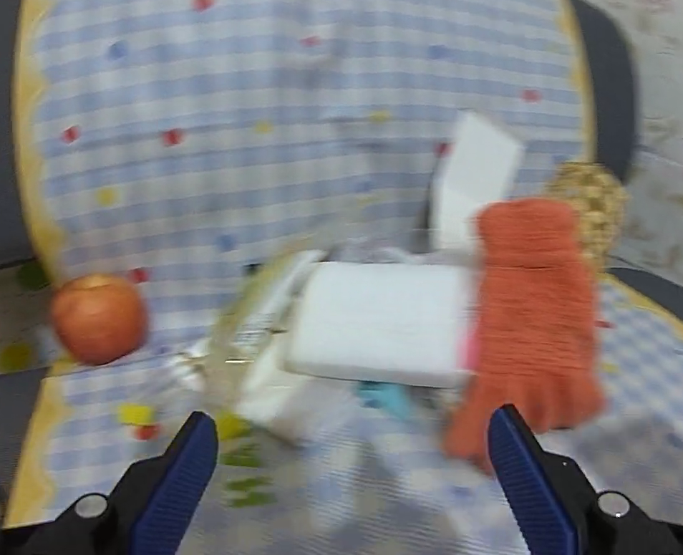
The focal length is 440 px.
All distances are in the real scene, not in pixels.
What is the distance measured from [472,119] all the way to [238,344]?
30.3cm

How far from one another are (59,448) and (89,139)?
22.4cm

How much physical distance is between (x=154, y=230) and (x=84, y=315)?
0.296 ft

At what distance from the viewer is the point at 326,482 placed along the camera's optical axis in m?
0.209

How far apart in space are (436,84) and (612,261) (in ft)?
1.560

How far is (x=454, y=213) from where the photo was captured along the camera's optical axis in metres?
0.397

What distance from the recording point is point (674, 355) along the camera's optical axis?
1.033 feet

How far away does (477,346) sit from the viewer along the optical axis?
25.4 cm

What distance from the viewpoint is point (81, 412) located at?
25.8cm

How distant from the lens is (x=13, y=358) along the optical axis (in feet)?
1.445

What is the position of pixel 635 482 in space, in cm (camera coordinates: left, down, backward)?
(-17.3, 11.7, -19.6)

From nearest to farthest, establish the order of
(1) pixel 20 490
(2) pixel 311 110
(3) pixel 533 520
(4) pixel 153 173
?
(3) pixel 533 520 < (1) pixel 20 490 < (4) pixel 153 173 < (2) pixel 311 110

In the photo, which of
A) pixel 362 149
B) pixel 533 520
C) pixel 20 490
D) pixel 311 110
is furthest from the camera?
pixel 362 149

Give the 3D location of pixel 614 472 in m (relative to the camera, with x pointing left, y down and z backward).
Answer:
(-0.161, 0.112, -0.205)

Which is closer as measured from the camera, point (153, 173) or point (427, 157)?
point (153, 173)

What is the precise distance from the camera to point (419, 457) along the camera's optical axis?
0.719ft

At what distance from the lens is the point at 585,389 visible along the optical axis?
219 mm

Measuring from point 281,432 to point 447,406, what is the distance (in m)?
0.098

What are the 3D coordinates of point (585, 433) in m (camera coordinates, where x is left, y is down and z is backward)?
(-0.154, 0.097, -0.236)

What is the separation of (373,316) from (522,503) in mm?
178

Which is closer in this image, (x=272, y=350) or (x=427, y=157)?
(x=272, y=350)

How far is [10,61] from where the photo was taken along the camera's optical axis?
0.812 ft

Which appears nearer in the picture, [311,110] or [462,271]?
[462,271]
